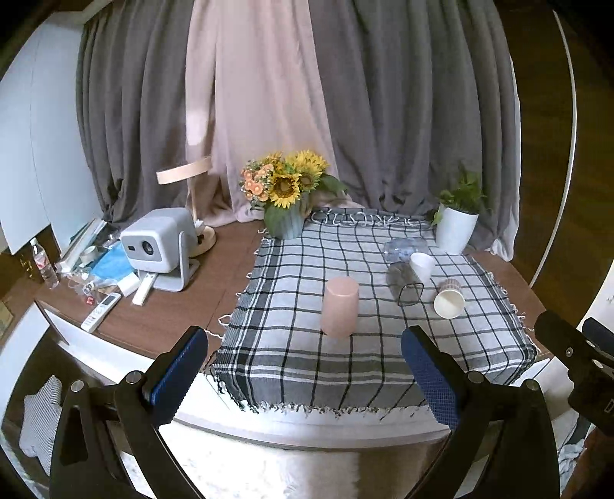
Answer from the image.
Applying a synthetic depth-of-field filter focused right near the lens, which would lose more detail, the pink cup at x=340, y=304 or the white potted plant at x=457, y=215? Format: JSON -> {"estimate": "the white potted plant"}
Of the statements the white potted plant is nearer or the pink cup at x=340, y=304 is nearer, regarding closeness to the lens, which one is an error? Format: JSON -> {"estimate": "the white potted plant is nearer"}
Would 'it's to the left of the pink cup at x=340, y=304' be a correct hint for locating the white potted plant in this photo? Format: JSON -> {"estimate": "no"}
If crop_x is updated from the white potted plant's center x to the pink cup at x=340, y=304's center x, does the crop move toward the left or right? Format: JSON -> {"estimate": "left"}
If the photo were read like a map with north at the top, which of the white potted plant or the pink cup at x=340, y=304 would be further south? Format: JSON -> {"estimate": "the pink cup"}
